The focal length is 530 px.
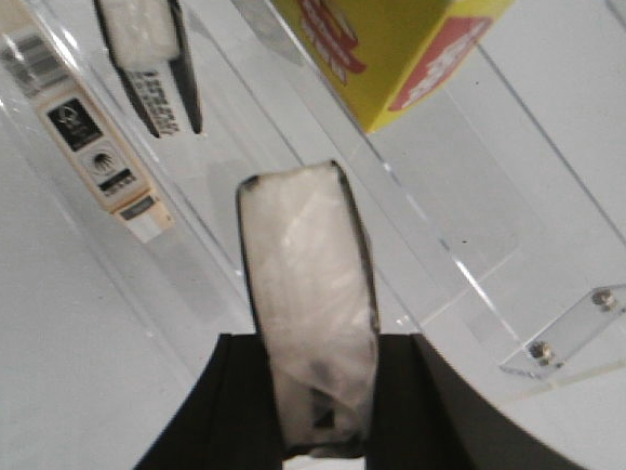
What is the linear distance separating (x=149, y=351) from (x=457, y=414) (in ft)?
0.85

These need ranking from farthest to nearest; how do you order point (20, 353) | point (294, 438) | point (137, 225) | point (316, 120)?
point (316, 120) → point (20, 353) → point (137, 225) → point (294, 438)

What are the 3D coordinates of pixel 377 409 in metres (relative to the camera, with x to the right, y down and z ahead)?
(0.011, 0.029, 0.089)

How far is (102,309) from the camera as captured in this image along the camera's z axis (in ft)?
1.02

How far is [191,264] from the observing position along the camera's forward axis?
323 millimetres

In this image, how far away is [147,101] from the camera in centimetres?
21.3

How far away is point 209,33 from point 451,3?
0.852 feet

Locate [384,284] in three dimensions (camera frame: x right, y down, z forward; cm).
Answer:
(4.6, 3.2, 34.1)

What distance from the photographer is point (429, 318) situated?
34.2cm

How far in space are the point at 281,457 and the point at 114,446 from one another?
0.26 meters

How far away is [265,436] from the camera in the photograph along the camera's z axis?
8.4cm

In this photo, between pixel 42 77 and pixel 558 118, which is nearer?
pixel 42 77

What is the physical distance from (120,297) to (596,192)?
32.5 cm

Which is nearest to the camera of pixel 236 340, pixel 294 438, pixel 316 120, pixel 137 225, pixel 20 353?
pixel 294 438

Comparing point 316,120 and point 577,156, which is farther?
point 577,156

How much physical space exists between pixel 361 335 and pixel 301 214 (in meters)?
0.02

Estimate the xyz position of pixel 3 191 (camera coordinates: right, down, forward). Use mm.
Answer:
(-180, -26, 312)

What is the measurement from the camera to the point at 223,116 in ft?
1.12

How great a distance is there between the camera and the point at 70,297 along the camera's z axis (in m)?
0.31

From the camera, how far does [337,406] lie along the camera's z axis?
0.288 feet

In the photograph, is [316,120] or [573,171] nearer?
[316,120]

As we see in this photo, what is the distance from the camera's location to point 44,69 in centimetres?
23.7

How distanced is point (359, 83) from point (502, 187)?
0.22m
